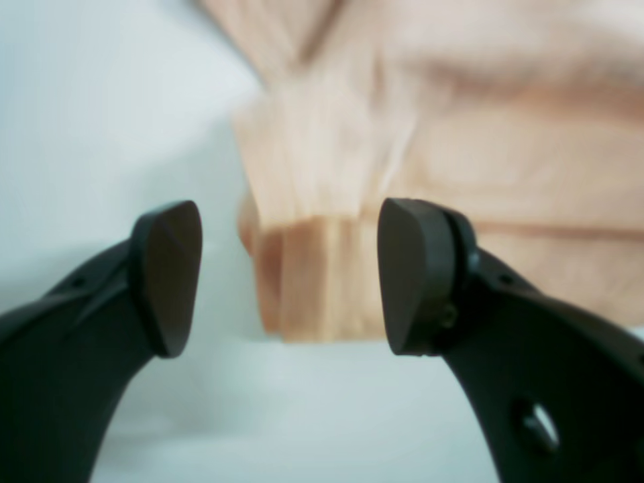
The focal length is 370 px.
> Can you see whether point (x=205, y=193) or point (x=561, y=90) is farther from the camera?
Point (x=205, y=193)
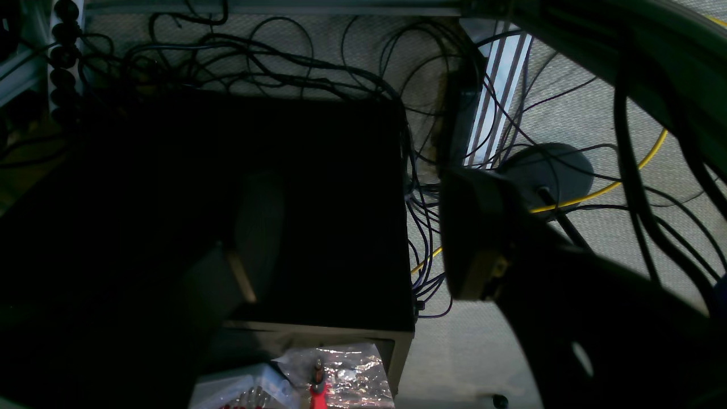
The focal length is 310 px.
> Can you see whether point (x=118, y=53) or point (x=664, y=179) is farther from the camera?
Point (x=664, y=179)
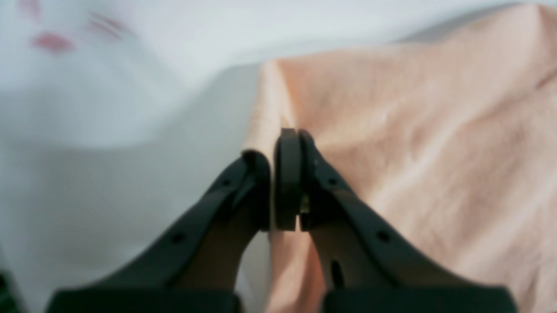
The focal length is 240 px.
> Can you see whether point (x=71, y=254) or point (x=340, y=224) is farther from the camera?
Point (x=71, y=254)
